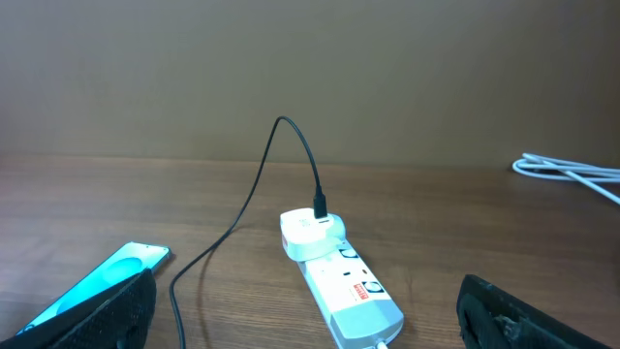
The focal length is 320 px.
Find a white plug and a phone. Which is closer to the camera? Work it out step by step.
White plug: pixel (313, 236), depth ≈ 34.0 cm
Phone: pixel (137, 257), depth ≈ 37.9 cm
Comparison: 34.0 < 37.9
Answer: white plug
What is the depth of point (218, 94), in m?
0.615
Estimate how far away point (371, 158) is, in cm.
63.7
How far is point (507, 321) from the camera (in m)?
0.072
